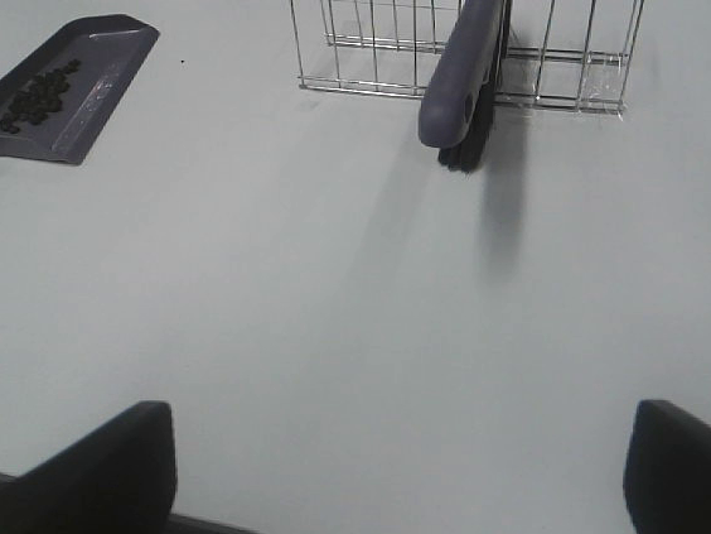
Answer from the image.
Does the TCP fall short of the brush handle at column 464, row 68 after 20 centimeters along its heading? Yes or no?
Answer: yes
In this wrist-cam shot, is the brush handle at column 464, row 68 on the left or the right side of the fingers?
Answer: right
